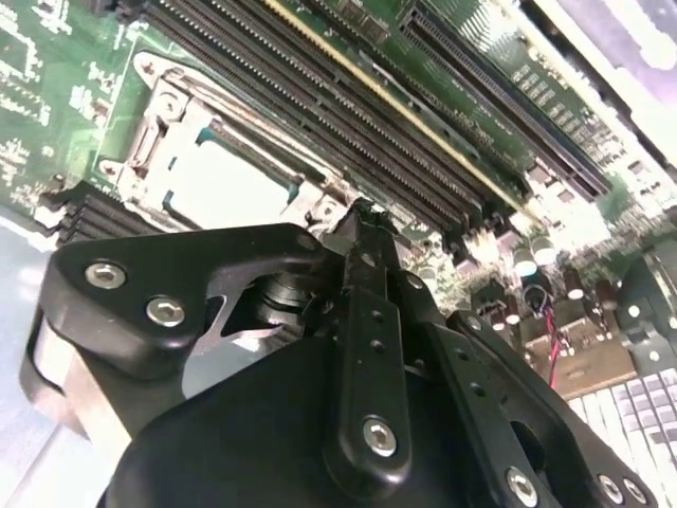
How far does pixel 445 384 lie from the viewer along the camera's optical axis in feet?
0.267

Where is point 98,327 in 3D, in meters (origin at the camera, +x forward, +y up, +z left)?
(0.065, -0.012, 0.037)

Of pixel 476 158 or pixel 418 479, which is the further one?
pixel 476 158

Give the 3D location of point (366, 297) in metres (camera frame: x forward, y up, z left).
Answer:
(0.095, -0.010, -0.007)

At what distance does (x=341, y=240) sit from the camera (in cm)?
12.9

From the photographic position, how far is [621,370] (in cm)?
16.7

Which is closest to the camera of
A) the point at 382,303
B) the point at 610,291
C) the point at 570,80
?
the point at 570,80

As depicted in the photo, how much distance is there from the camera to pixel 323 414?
0.226ft

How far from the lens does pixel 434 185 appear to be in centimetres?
15.6

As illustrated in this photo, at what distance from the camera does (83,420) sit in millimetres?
70

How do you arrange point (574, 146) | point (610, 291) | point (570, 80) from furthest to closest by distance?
1. point (610, 291)
2. point (574, 146)
3. point (570, 80)

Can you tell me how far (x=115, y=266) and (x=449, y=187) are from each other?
0.394 ft

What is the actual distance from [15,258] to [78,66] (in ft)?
0.347

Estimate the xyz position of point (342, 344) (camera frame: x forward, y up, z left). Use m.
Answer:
(0.081, -0.018, -0.001)

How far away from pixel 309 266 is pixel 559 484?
0.070 meters

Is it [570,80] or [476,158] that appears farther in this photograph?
[476,158]

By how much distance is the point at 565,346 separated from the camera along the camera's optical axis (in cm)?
18.9

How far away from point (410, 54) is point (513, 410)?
10.4 cm

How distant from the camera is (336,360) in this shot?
0.258ft

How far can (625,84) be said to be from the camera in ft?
0.199

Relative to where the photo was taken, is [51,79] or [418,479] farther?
[51,79]

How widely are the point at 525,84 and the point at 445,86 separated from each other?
0.079ft

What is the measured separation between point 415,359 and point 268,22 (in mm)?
106
